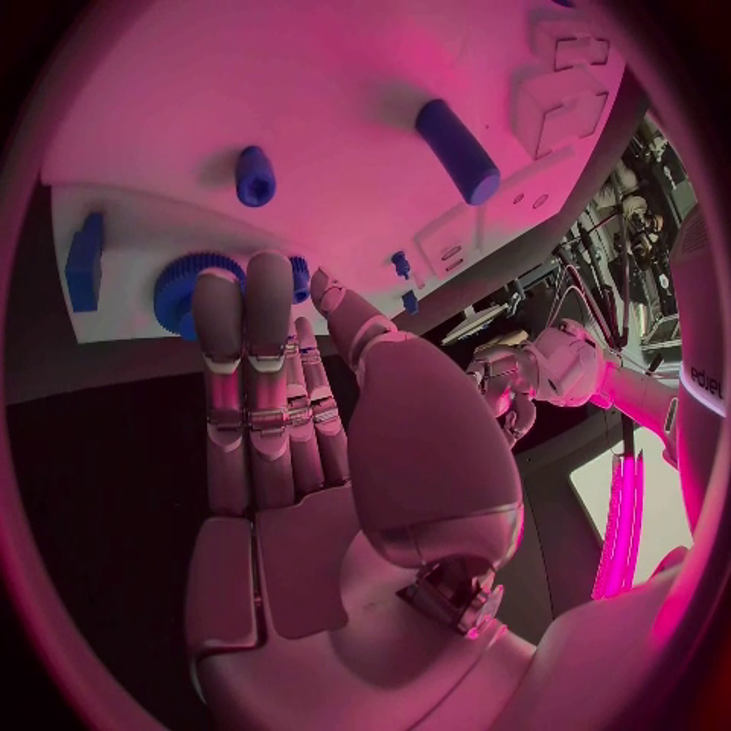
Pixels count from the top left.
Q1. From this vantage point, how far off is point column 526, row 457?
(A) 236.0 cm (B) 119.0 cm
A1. A

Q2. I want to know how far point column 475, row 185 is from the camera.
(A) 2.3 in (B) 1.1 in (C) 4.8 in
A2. A

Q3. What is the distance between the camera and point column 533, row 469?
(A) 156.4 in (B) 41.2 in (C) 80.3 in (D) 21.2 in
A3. C

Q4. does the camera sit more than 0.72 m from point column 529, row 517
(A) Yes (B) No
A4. A

